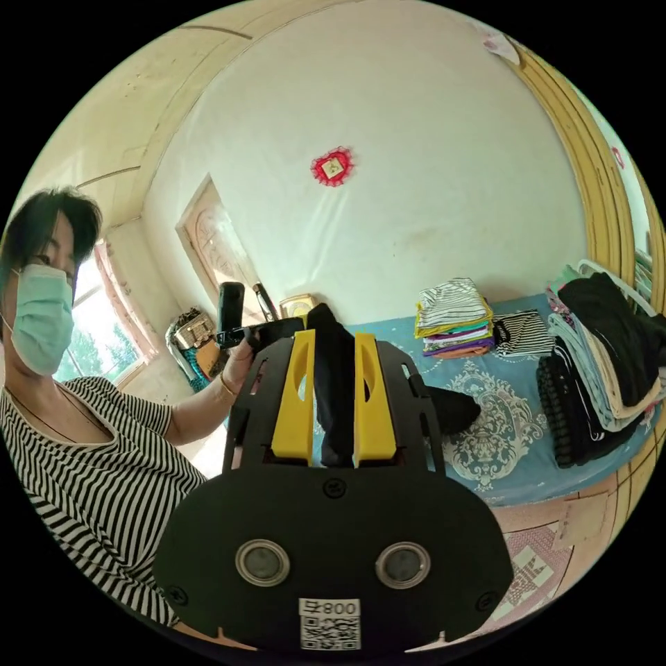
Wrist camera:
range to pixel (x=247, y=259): 1.48m
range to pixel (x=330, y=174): 0.84m
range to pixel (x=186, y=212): 1.45m
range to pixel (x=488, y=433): 0.39m
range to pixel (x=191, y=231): 1.64m
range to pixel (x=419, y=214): 0.79m
